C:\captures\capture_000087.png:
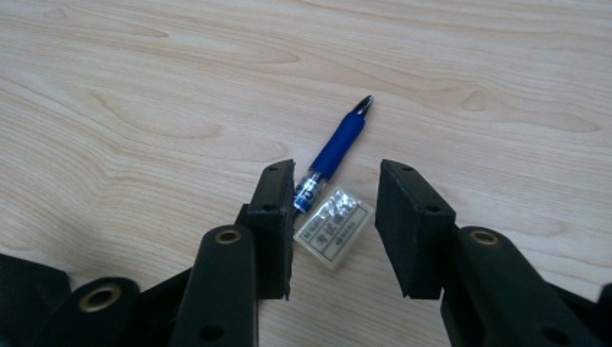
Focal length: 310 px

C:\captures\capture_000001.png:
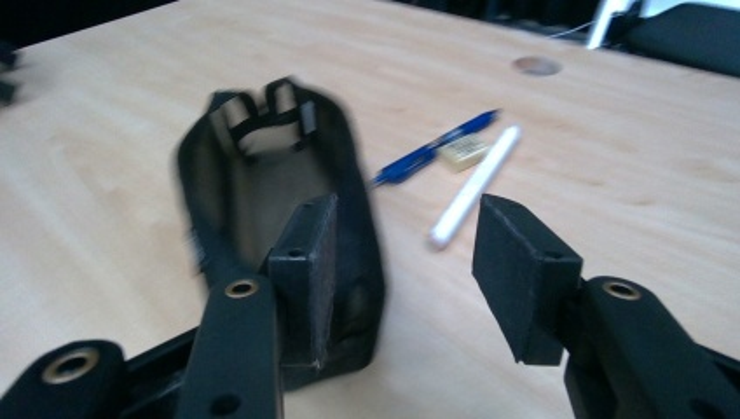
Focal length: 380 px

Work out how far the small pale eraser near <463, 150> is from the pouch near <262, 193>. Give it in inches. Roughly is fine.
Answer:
6 inches.
